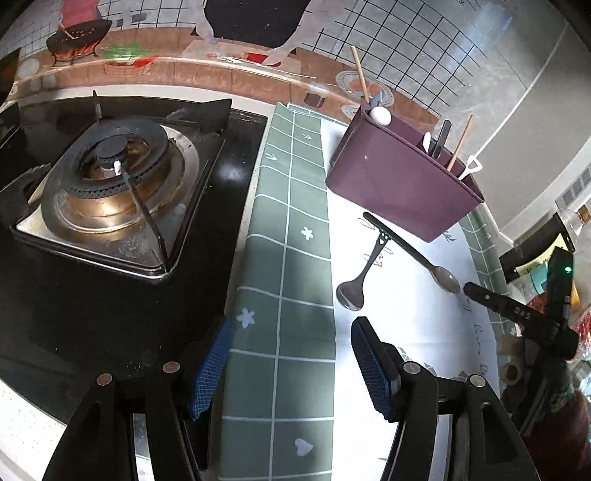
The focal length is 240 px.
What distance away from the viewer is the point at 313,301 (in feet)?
0.641

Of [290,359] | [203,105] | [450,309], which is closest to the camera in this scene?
[290,359]

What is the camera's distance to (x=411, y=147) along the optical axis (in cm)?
21.2

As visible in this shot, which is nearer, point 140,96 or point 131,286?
point 131,286

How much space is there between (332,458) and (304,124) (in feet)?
1.416

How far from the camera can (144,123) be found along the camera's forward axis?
200mm

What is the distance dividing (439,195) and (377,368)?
0.245m

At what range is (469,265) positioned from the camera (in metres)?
0.331

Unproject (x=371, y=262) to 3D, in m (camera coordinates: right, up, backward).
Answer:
(0.080, -0.023, -0.246)

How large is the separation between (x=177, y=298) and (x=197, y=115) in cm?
19.1

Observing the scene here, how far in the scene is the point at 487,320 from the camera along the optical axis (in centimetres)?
27.5

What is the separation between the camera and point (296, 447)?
123 millimetres

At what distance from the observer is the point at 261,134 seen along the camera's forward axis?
30.3 centimetres

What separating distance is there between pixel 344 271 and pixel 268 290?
8.1cm

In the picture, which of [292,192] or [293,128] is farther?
[293,128]

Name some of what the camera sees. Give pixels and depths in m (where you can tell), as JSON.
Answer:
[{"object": "purple utensil holder", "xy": [399, 179], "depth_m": 0.247}, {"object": "smaller spoon", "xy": [362, 275], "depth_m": 0.232}, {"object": "large spoon", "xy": [414, 252], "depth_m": 0.280}, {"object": "cartoon sticker", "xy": [250, 14]}, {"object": "gas stove burner", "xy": [113, 179], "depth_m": 0.150}]

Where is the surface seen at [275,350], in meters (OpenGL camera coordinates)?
(-0.014, -0.078, -0.160)

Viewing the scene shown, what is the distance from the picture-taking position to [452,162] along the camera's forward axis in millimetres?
270
